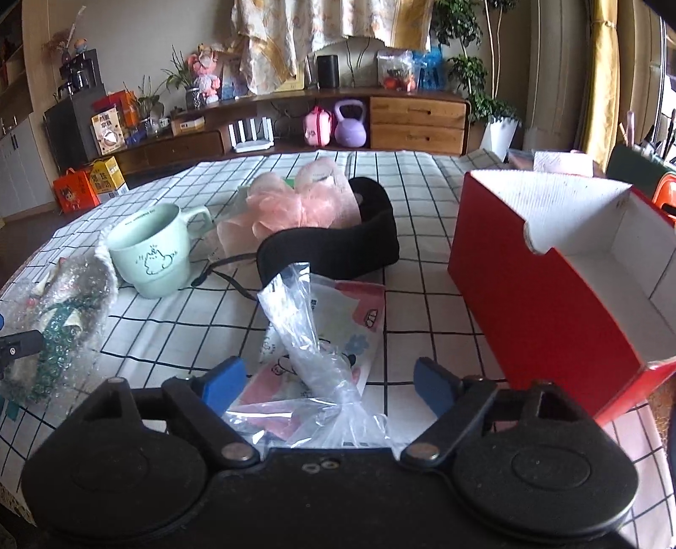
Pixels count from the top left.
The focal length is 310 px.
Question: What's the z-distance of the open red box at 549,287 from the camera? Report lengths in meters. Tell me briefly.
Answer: It's about 0.15m away.

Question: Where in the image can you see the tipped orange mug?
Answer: I don't see the tipped orange mug anywhere in the frame.

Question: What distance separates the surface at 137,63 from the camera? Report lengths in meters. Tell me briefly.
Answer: About 1.44m.

